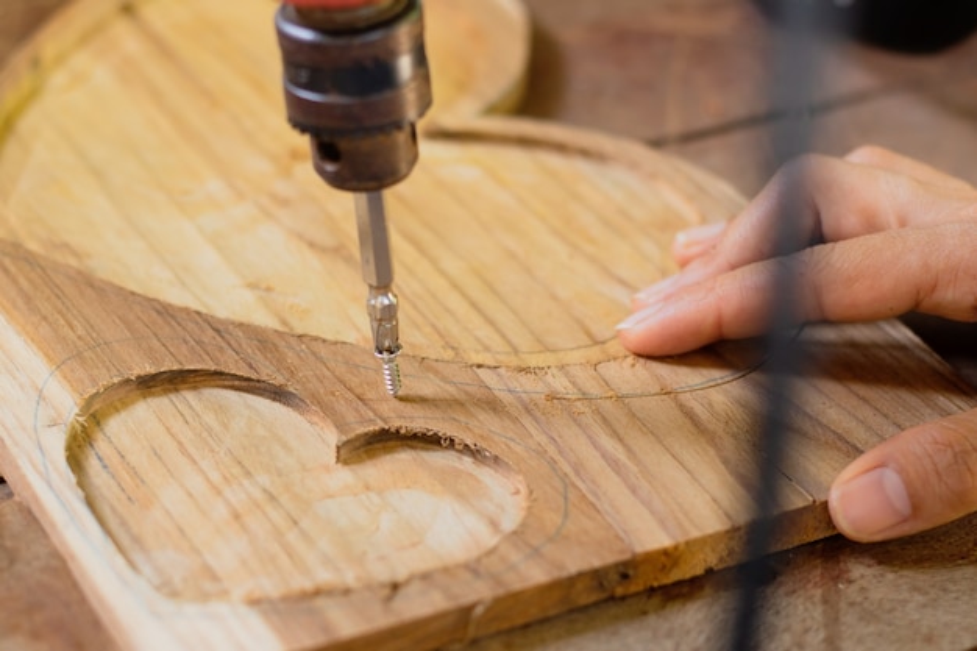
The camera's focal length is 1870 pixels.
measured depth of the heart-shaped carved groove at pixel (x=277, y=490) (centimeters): 45
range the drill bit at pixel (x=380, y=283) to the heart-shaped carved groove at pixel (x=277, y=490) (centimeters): 6
